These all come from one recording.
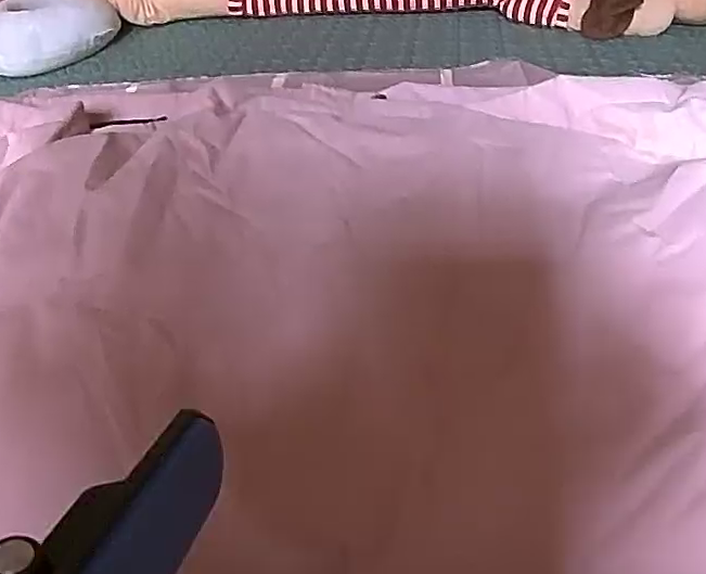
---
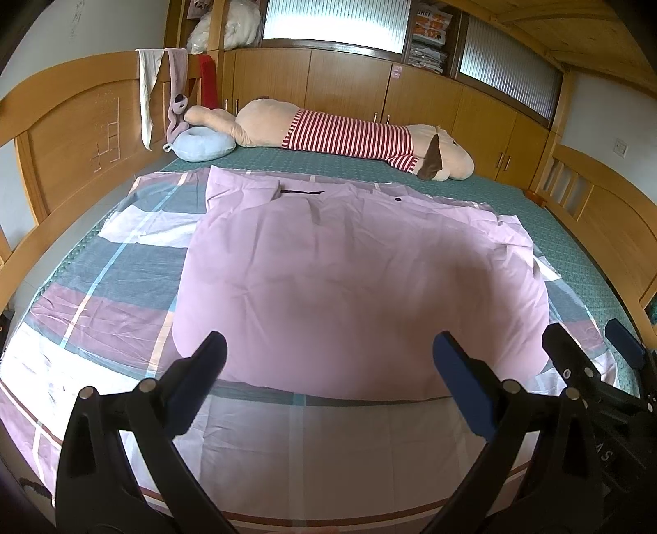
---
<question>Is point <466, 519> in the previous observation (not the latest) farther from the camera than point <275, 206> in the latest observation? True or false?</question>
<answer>False</answer>
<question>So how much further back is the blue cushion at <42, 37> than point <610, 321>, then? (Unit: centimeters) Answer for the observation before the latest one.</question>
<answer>63.5</answer>
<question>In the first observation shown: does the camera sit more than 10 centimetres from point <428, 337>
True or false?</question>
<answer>True</answer>
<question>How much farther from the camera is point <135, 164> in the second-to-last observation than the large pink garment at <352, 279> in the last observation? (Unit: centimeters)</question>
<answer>7.8</answer>
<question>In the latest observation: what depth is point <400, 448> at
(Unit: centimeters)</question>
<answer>22.7</answer>
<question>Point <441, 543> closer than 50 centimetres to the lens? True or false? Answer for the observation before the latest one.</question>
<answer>True</answer>
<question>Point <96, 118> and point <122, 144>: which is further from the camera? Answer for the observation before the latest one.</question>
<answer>point <96, 118></answer>
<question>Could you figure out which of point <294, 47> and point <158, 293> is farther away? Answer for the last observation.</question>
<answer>point <294, 47></answer>
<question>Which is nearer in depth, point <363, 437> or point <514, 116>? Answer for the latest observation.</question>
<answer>point <363, 437></answer>
